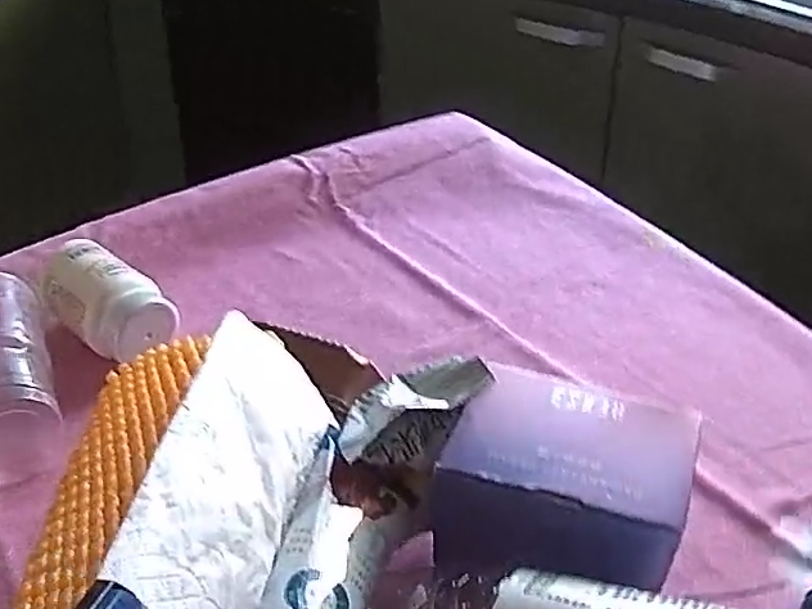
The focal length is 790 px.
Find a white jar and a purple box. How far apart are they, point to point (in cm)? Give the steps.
White jar: pixel (122, 315), depth ≈ 35.4 cm
Purple box: pixel (564, 478), depth ≈ 23.2 cm
Difference in the image plane ≈ 20.3 cm
Depth difference = 35.4 - 23.2 = 12.2 cm
Total distance = √(difference in the image plane² + depth difference²) = √(20.3² + 12.2²) = 23.7 cm
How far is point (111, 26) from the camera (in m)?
1.559
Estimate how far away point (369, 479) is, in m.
0.249
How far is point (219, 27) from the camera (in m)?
1.326
